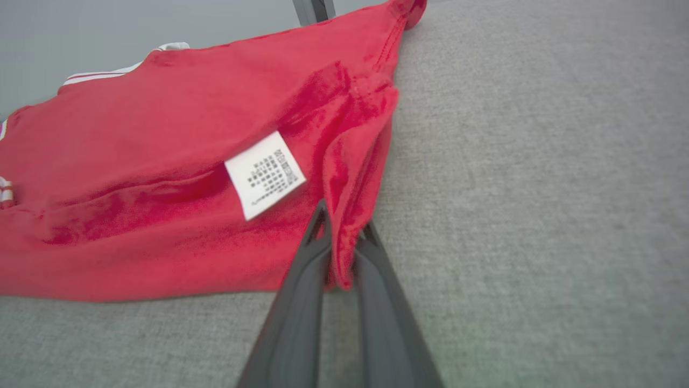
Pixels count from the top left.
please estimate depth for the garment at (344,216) approx. 9.2 centimeters
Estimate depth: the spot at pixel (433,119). approx. 13.2 centimeters
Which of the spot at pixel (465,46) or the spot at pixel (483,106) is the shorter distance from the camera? the spot at pixel (483,106)
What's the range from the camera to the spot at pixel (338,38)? approx. 19.9 centimeters
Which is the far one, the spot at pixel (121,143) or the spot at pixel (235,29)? the spot at pixel (235,29)
